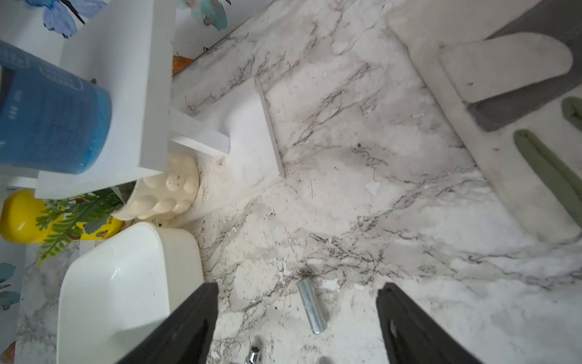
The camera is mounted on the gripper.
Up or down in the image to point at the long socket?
down
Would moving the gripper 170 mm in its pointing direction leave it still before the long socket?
nope
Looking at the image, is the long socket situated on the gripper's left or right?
right
